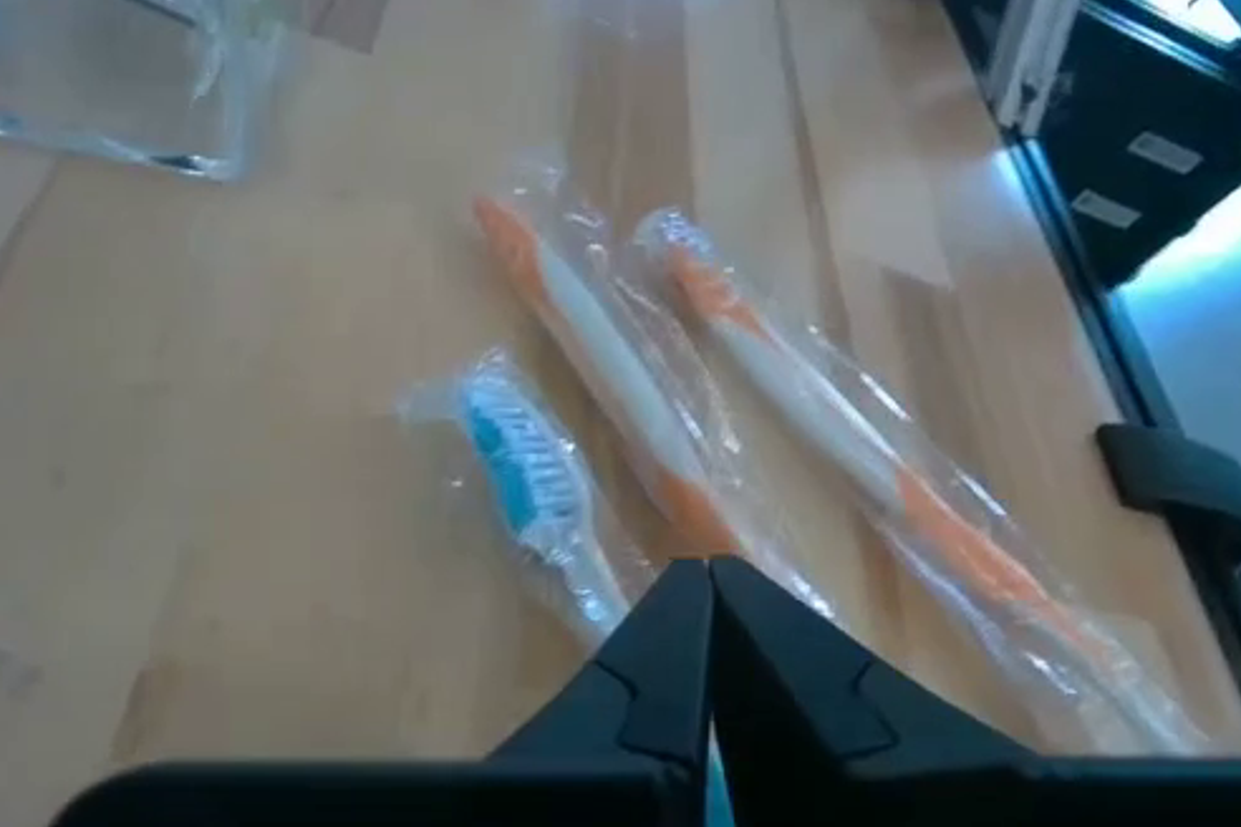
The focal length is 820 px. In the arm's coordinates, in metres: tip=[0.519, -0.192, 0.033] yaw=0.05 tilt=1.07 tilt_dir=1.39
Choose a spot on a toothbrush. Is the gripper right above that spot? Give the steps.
Toothbrush: at (546, 278)
Spot straight below the gripper: (614, 680)
Offset right in the image ≈ -0.021 m
Offset up in the image ≈ 0.079 m
Image right, in the arm's axes = (cos(yaw), sin(yaw)) = (cos(0.05), sin(0.05)) = (0.999, 0.050)
Image up, in the arm's axes = (-sin(yaw), cos(yaw)) = (-0.050, 0.999)
Move = offset right × image right + offset up × image up = -0.021 × (0.999, 0.050) + 0.079 × (-0.050, 0.999) = (-0.025, 0.078) m
Goal = tip + move = (0.519, -0.192) + (-0.025, 0.078) = (0.494, -0.114) m
Distance to move = √((-0.025)² + 0.078²) = 0.082 m
Lined up (within 0.02 m)? 0.082 ≥ 0.02, so no
